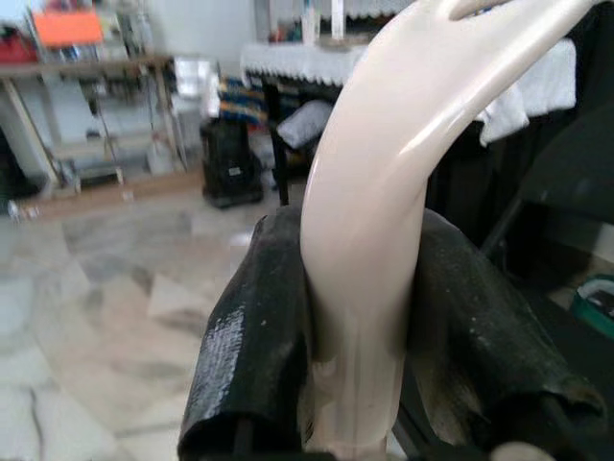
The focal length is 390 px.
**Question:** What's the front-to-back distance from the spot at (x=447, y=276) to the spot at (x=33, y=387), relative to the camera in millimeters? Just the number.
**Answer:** 901

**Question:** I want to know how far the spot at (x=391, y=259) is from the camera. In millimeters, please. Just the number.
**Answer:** 62

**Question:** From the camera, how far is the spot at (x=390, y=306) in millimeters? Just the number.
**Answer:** 67

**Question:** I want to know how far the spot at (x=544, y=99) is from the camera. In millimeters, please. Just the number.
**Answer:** 788

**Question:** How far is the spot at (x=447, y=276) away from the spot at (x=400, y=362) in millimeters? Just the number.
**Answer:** 25

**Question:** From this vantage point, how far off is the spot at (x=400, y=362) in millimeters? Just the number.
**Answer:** 79

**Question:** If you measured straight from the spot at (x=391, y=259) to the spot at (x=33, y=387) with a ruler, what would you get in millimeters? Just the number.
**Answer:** 1211

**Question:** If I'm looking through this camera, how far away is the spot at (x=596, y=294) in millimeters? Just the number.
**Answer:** 891

